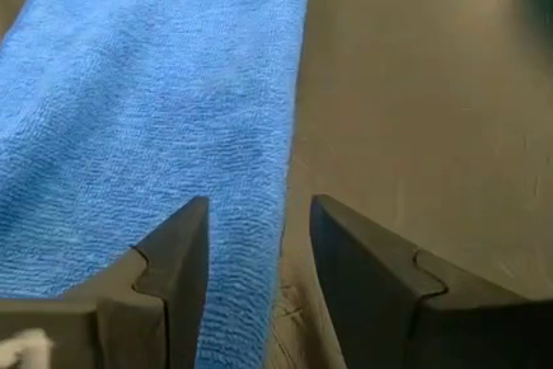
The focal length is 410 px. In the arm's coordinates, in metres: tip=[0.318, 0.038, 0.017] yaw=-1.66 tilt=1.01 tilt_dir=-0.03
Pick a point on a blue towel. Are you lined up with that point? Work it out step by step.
Blue towel: pixel (129, 115)
Spot straight below the gripper: (259, 247)
Offset right in the picture ≈ -0.049 m
Offset up in the picture ≈ 0.057 m
Picture right, in the arm's axes = (cos(yaw), sin(yaw)) = (cos(-1.66), sin(-1.66)) = (-0.089, -0.996)
Picture up, in the arm's axes = (-sin(yaw), cos(yaw)) = (0.996, -0.089)
Move = offset right · picture right + offset up · picture up = -0.049 · (-0.089, -0.996) + 0.057 · (0.996, -0.089) = (0.061, 0.044) m
New position = tip + move = (0.318, 0.038) + (0.061, 0.044) = (0.379, 0.082) m
Distance to move = √(0.061² + 0.044²) = 0.075 m
Lined up (within 0.02 m)? 0.075 ≥ 0.02, so no
